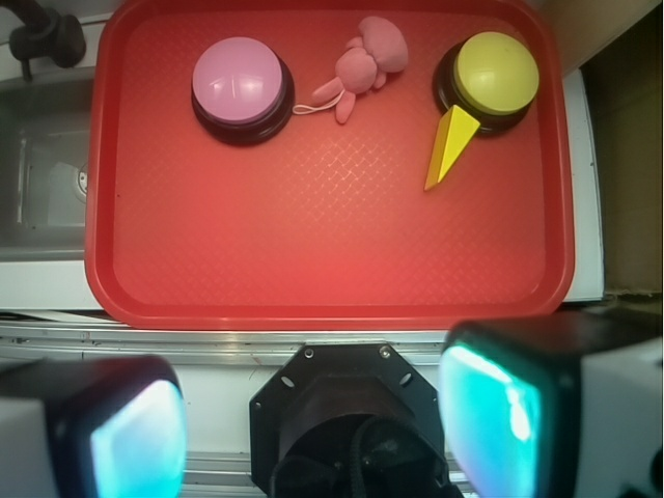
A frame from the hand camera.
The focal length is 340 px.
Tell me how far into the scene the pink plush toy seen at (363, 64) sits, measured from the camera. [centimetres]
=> ~26.8 centimetres.
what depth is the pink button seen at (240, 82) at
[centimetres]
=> ~26.1 centimetres.
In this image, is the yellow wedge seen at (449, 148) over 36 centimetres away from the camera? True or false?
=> False.
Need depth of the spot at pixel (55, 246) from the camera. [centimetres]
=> ~29.1 centimetres.
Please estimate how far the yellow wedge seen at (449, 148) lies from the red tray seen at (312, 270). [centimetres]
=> ~14.7 centimetres.
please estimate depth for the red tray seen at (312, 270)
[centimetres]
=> ~29.0 centimetres.
